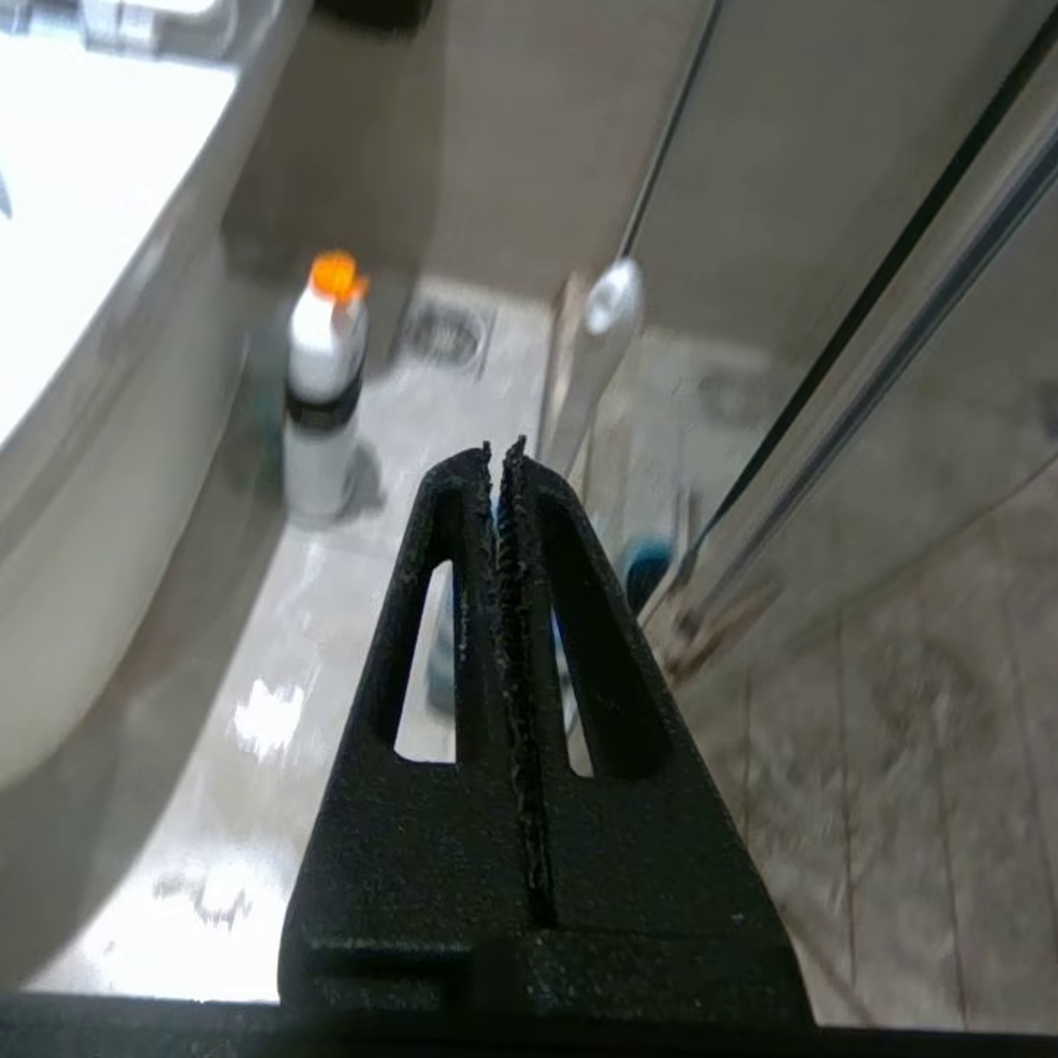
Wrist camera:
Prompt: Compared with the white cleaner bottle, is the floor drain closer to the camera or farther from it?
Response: farther

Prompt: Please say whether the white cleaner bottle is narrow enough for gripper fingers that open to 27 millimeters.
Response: no

